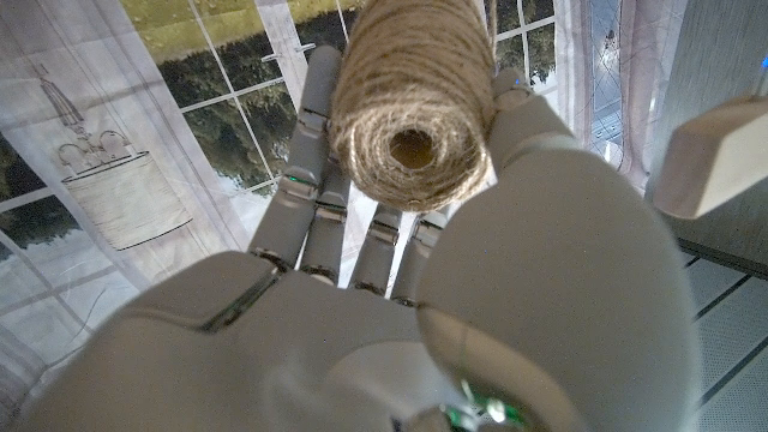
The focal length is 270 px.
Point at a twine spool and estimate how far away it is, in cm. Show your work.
Pixel: (412, 114)
Opposite edges: (333, 106), (492, 106)
Apparent size = 492 − 333 = 159 px
Physical size ≈ 5.4 cm
Distance = focal length × physical size / apparent size = 270 × 5.4 / 159 = 9.2 cm
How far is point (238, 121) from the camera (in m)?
0.412
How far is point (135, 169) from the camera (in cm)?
38.6
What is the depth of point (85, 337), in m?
0.439
